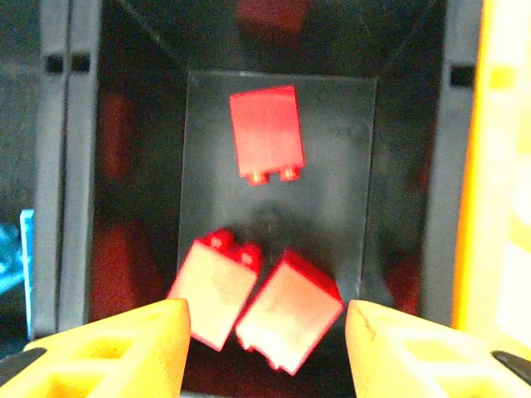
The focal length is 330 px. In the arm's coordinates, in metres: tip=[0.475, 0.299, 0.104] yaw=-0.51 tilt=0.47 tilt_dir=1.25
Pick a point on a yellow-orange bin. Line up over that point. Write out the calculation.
Yellow-orange bin: pixel (498, 166)
Where the gripper would land: (278, 276)
Error right in the picture ≈ 0.063 m
Error up in the picture ≈ 0.042 m
Picture right, in the arm's axes = (cos(yaw), sin(yaw)) = (cos(-0.51), sin(-0.51)) = (0.873, -0.488)
Picture up, in the arm's axes = (-sin(yaw), cos(yaw)) = (0.488, 0.873)
Move = error right * picture right + error up * picture up = 0.063 * (0.873, -0.488) + 0.042 * (0.488, 0.873) = (0.075, 0.006) m
New position = tip + move = (0.475, 0.299) + (0.075, 0.006) = (0.550, 0.305) m
Length of the move = sqrt(0.075^2 + 0.006^2) = 0.075 m
Lined up before moving (within 0.02 m)? 0.075 >= 0.02, so no
